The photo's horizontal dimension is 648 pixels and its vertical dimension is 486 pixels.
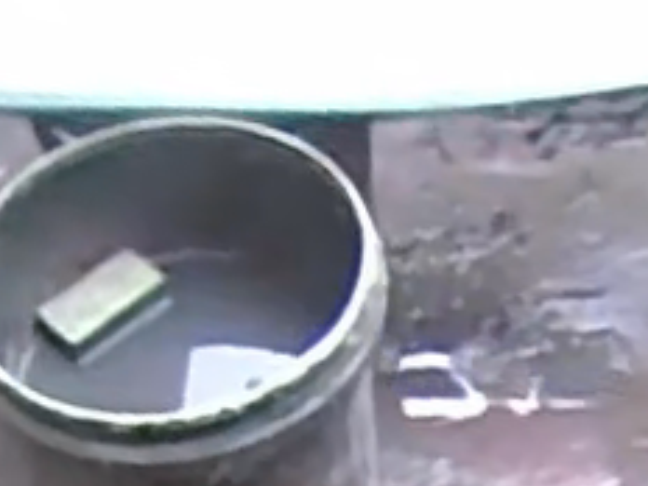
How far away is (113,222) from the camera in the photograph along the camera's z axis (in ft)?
4.727

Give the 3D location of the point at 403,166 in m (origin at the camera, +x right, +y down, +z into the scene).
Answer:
(0.078, -0.075, 1.748)

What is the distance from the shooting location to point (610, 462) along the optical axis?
5.127 feet

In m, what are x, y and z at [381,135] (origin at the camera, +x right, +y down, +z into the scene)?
(0.055, -0.102, 1.712)

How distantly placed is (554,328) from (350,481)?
0.394m

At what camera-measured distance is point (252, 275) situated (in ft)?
4.808

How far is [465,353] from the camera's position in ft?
5.333

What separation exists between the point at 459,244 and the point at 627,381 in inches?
8.40

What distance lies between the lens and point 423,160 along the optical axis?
1.745m

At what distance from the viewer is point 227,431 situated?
1221mm

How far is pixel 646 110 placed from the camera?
1741mm

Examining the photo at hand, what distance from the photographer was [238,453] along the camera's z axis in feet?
4.060

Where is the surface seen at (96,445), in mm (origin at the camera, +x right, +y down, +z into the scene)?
(-155, 138, 1229)

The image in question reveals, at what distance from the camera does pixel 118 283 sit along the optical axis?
1465 millimetres
